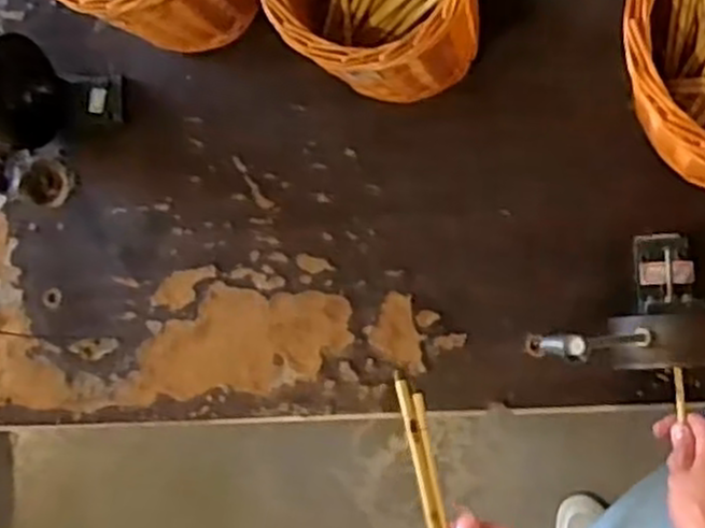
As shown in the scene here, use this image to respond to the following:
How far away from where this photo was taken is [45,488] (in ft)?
5.888

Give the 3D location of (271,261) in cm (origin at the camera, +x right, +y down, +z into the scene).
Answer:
(-7.5, -0.3, 85.2)

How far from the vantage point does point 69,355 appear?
2.974 ft

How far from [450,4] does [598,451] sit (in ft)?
3.474

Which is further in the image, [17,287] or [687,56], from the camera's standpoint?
[17,287]

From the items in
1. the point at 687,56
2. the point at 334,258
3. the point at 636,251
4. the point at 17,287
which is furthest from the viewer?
the point at 17,287

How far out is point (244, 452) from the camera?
1.712m

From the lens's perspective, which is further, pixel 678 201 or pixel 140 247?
pixel 140 247

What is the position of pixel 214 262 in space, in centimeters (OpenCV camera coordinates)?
(-13.1, -0.2, 86.8)

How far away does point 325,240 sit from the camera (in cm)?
83.6

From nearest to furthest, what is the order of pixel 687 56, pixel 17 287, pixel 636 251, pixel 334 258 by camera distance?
pixel 687 56 → pixel 636 251 → pixel 334 258 → pixel 17 287

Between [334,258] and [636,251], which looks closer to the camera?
[636,251]

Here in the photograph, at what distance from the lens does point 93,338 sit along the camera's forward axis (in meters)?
0.902

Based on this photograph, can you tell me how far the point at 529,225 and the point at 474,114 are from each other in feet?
0.388

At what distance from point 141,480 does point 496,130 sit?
49.39 inches

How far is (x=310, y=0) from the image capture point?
30.06 inches

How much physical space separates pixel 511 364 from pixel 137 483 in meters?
1.198

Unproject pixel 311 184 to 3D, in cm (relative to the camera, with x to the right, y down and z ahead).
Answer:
(-3.6, -7.9, 84.6)

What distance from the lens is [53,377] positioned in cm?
91.3

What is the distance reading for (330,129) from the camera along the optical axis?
0.845 meters

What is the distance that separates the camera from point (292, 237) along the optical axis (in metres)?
0.848

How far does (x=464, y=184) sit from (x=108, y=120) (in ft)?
1.223

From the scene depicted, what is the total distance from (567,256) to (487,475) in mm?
848
